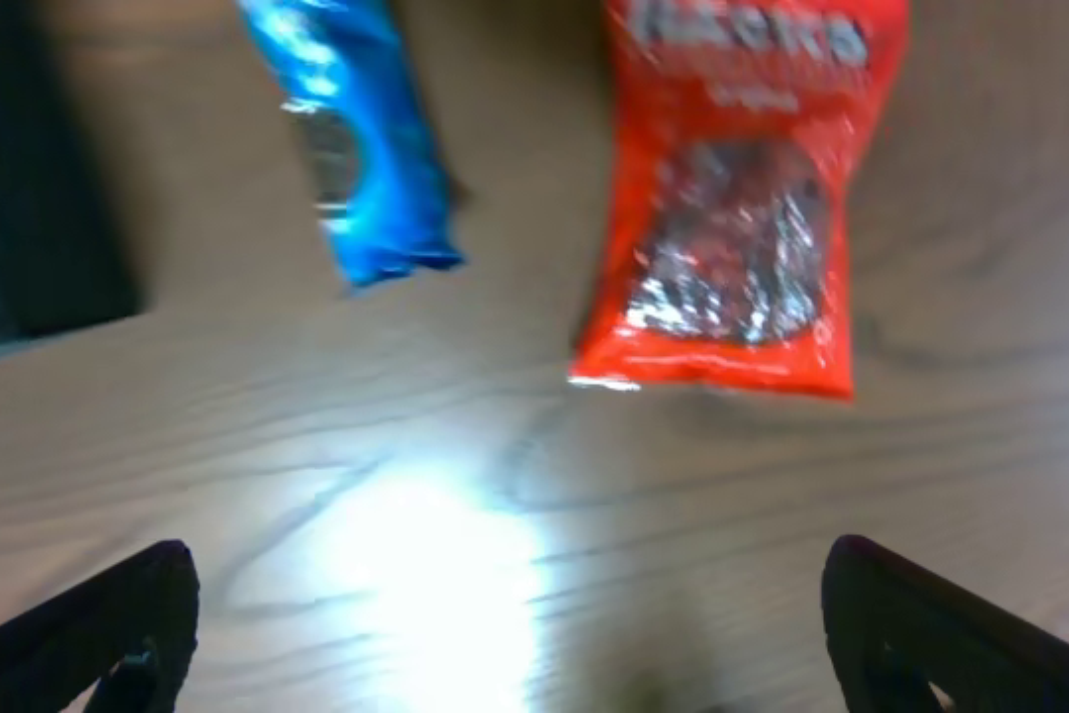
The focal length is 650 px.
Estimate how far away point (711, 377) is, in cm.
25.3
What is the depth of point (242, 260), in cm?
26.0
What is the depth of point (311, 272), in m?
0.262
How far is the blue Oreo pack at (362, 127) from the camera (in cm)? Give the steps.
True span ≈ 4.0 cm
Endpoints: (310, 147), (418, 107)
Span in pixels = sqrt((418 - 310)^2 + (147 - 107)^2) = 115 px
Distance = focal length * true span / span in pixels = 650 * 4.0 / 115 = 22.6 cm
